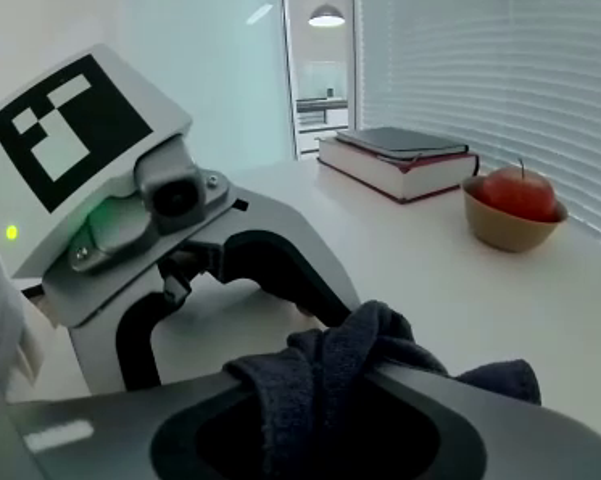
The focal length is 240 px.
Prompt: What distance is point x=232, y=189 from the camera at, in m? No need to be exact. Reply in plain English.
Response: 0.13 m.

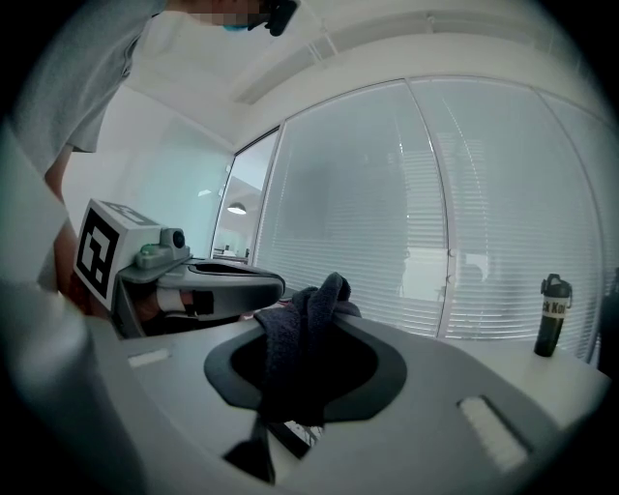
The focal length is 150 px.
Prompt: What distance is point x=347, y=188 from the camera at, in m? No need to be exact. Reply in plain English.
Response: 0.71 m.

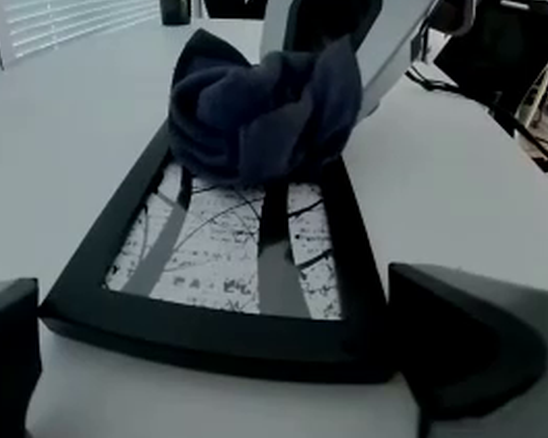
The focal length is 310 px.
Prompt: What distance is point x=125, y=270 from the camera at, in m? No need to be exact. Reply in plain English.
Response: 0.11 m.

